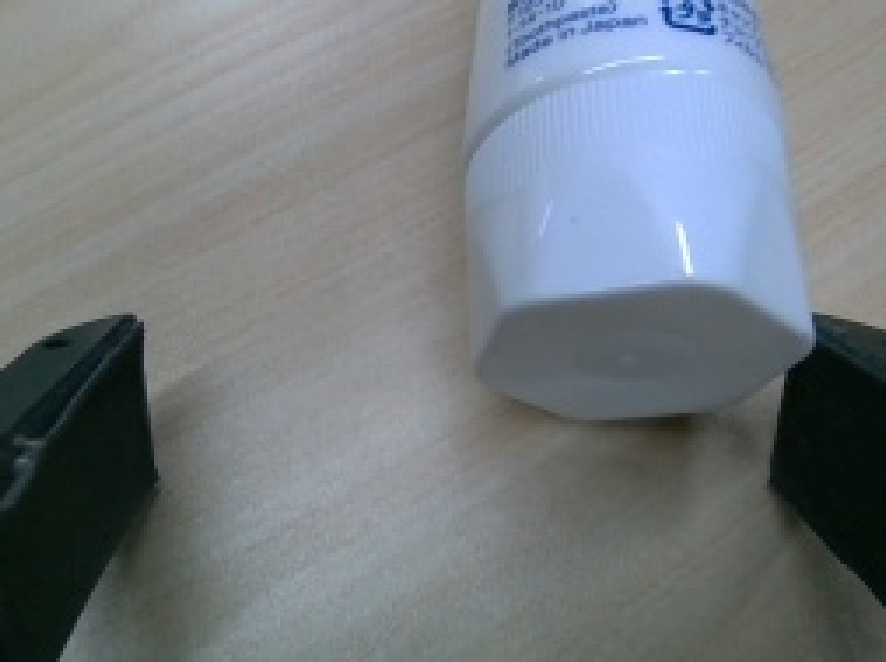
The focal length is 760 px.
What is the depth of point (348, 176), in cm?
12.7
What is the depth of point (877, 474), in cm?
7.4
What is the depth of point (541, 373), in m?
0.090
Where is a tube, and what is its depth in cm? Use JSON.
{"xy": [639, 278], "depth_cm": 7.3}
